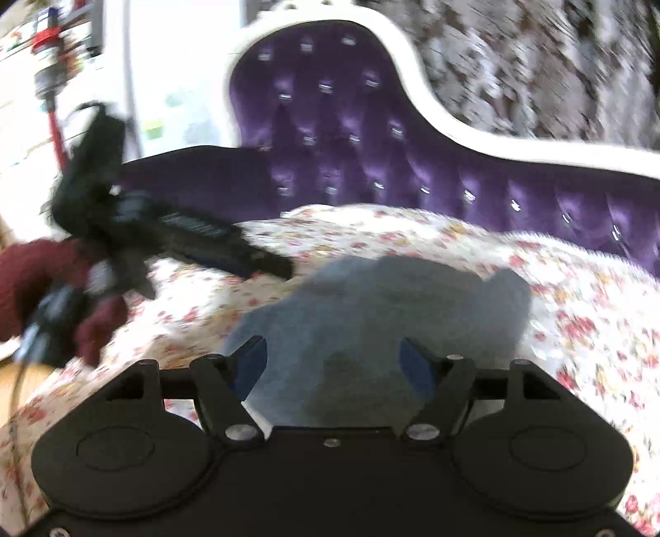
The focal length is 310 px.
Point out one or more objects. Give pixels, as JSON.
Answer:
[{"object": "dark red sleeve", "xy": [45, 272]}]

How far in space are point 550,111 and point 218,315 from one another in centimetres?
62.9

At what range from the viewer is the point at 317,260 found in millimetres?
429

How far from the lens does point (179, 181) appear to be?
0.558 metres

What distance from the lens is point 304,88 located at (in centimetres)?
60.1

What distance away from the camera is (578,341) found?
9.12 inches

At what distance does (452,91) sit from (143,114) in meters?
0.757

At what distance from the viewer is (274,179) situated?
0.680 meters

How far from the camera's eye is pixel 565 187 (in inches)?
15.53

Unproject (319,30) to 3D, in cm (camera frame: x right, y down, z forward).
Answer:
(-3.4, -56.4, 55.9)

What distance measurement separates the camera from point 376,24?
1.722 ft

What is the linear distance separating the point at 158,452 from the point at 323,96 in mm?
695

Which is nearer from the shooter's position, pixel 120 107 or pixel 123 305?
pixel 123 305

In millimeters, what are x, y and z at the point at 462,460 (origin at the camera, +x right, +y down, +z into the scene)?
(24, 35, 46)

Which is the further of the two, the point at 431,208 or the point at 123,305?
the point at 431,208

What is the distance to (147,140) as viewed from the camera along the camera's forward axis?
2.177 feet

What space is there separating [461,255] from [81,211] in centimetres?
43.3

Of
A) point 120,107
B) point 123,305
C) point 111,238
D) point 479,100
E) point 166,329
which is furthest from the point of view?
point 120,107
